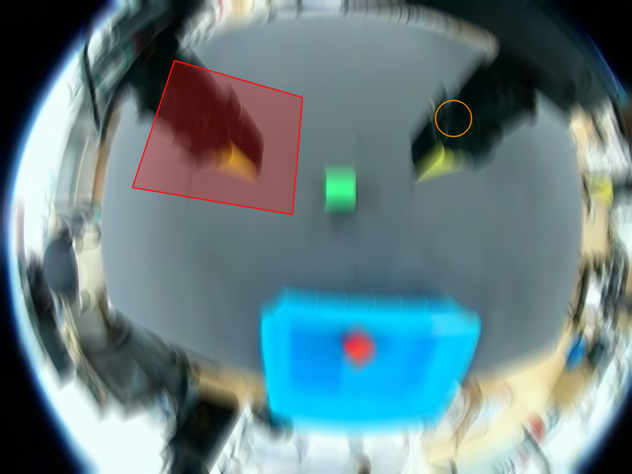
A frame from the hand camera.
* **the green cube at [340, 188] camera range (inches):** 7.9
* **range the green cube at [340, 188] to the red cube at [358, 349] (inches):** 6.8
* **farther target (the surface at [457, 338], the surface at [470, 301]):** surface at [470, 301]
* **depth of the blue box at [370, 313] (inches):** 7.9
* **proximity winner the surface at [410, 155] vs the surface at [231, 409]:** surface at [410, 155]
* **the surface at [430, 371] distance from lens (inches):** 9.2
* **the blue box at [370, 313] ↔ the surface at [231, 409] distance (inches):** 64.0
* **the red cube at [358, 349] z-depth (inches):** 8.3
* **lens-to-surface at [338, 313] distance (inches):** 7.7
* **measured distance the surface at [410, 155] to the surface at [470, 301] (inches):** 8.2
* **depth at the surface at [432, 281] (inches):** 9.1
